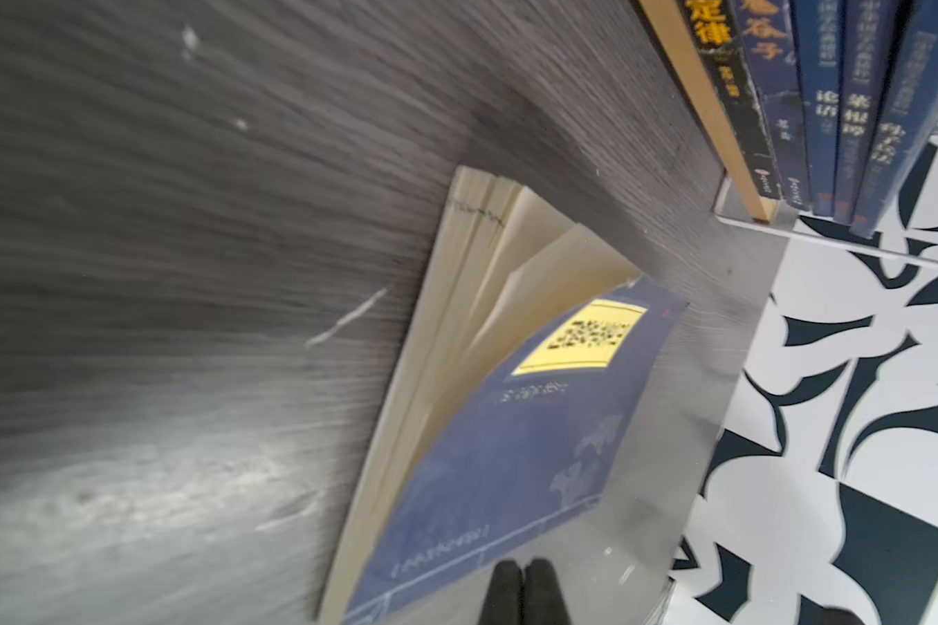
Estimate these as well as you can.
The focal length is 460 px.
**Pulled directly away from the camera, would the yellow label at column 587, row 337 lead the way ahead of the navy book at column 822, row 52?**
Yes.

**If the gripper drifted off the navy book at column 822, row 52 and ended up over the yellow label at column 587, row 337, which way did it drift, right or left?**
Left.

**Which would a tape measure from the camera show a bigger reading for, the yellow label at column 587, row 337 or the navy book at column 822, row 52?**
The yellow label.

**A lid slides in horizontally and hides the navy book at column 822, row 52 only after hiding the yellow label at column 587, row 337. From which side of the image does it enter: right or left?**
Left.

